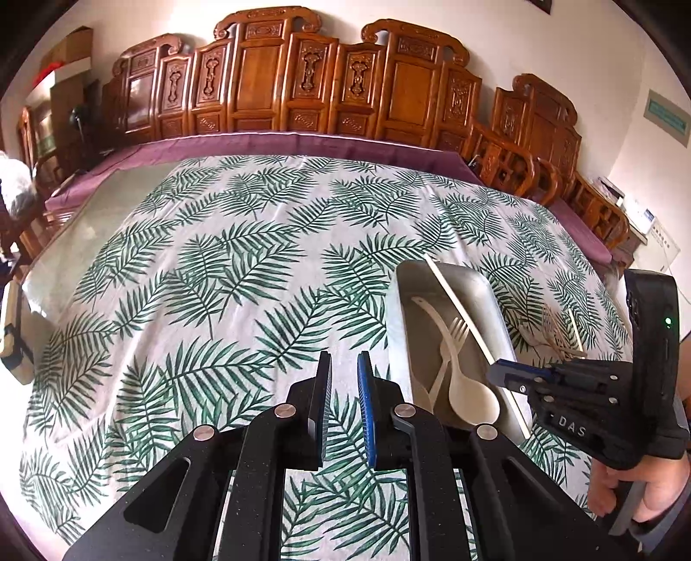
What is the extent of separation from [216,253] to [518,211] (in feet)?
2.304

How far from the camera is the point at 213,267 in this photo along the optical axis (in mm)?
315

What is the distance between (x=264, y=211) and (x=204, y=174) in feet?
0.737

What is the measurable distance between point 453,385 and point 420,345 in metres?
0.059

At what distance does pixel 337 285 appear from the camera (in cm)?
32.3

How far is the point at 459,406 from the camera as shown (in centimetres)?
22.2

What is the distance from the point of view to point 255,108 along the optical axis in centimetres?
95.9

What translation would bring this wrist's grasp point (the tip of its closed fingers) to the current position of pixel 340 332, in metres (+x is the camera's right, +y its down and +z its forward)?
(-0.005, 0.006, 0.151)

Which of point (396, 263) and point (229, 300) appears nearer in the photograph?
point (229, 300)

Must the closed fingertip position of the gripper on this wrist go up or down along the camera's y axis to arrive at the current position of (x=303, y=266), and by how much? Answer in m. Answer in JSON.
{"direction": "up", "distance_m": 0.070}

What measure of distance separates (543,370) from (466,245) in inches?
11.92

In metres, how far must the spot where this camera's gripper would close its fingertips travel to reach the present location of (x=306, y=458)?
0.069

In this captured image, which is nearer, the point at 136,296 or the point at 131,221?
the point at 136,296

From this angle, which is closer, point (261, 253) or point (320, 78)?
point (261, 253)

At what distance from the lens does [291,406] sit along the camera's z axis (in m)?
0.079

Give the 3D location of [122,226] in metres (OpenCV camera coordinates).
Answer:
(-0.405, -0.122, 0.347)

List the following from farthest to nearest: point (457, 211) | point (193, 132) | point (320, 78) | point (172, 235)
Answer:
point (193, 132), point (320, 78), point (457, 211), point (172, 235)

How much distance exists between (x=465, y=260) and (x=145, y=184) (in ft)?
2.237

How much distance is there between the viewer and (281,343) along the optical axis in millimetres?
263

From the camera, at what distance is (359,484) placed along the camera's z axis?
0.183 m

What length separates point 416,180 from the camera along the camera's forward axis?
556 millimetres

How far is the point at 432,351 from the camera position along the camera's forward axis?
277mm

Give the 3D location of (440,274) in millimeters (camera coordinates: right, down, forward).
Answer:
(110, -23, 294)

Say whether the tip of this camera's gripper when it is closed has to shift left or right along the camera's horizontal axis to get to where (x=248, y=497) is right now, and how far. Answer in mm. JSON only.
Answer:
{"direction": "left", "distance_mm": 20}

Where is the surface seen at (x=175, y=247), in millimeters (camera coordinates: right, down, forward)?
(-249, -69, 329)

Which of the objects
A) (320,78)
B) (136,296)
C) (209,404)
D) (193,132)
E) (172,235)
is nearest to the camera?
(209,404)

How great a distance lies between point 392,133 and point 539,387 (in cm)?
123.9
